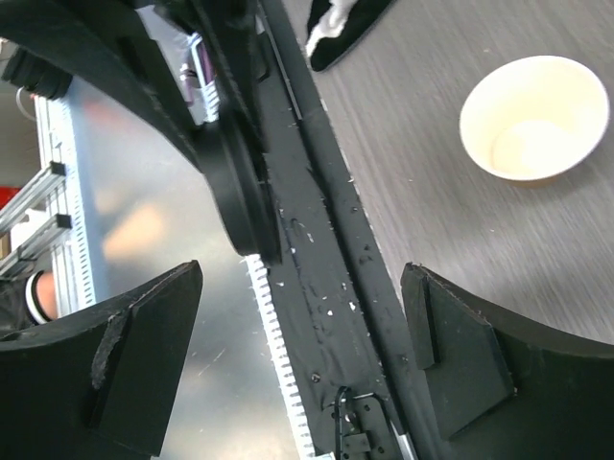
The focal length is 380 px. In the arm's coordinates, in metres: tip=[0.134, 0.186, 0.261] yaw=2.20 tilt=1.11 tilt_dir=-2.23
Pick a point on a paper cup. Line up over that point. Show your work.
Paper cup: pixel (533, 119)
Spot straight below the gripper: (432, 285)
Gap right in the picture ≈ 0.097 m
Gap up in the picture ≈ 0.142 m
Picture right, in the arm's axes = (cos(yaw), sin(yaw)) = (cos(2.20), sin(2.20)) = (-0.589, 0.808)
Picture up, in the arm's axes = (-sin(yaw), cos(yaw)) = (-0.808, -0.589)
Move = gap right × picture right + gap up × picture up = 0.097 × (-0.589, 0.808) + 0.142 × (-0.808, -0.589) = (-0.172, -0.005) m
New position = tip + move = (0.134, 0.186) + (-0.172, -0.005) = (-0.038, 0.181) m
Distance to move = √((-0.172)² + (-0.005)²) = 0.172 m
Lined up to begin with (within 0.02 m)? 0.172 ≥ 0.02, so no
